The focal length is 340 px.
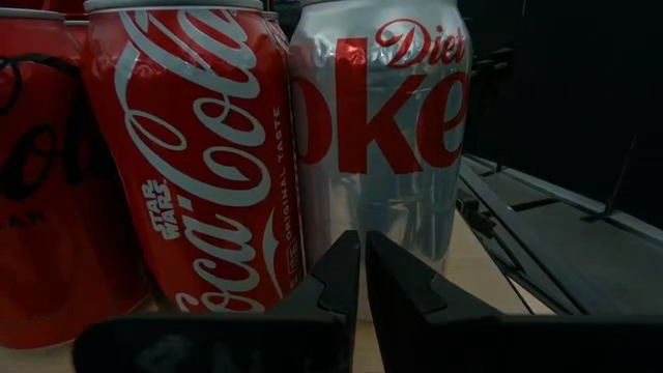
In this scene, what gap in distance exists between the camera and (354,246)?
92mm

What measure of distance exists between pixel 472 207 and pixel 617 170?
2.27 meters

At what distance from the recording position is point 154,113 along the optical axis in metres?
0.10

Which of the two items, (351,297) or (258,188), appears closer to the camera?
(351,297)

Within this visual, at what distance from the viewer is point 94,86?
98 mm

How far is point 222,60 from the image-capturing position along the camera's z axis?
9.7cm

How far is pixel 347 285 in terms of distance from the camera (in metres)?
0.07

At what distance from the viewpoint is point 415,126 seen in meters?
0.11

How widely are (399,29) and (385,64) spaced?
0.041ft

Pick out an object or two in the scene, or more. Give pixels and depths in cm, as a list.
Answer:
- red Coca-Cola can (197, 155): 10.6 cm
- silver Diet Coke can (383, 135): 11.4 cm

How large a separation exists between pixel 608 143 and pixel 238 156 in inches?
103.11

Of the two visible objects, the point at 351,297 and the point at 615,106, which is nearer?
the point at 351,297

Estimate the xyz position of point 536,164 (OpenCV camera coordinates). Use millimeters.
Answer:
(1539, -192, 2529)

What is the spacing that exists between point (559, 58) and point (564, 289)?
7.493 feet

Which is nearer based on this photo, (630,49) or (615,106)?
(630,49)

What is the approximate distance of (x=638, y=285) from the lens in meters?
1.71

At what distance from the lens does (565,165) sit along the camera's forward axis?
7.691ft

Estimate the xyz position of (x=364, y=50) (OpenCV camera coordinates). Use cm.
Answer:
(1.0, -4.4, 10.5)
